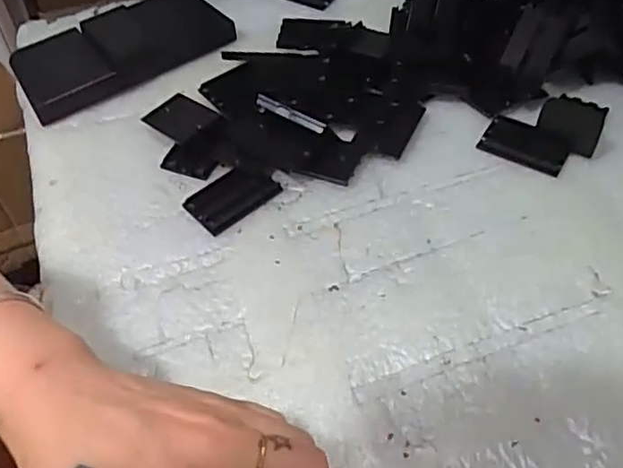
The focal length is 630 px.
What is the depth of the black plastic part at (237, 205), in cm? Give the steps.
Edge pixels: (199, 222), (268, 176)
Actual size ≈ 5.3 cm
Apparent size = √((268 - 199)² + (222 - 176)²) = 83 px
Depth = focal length × actual size / apparent size = 630 × 5.3 / 83 = 40.2 cm
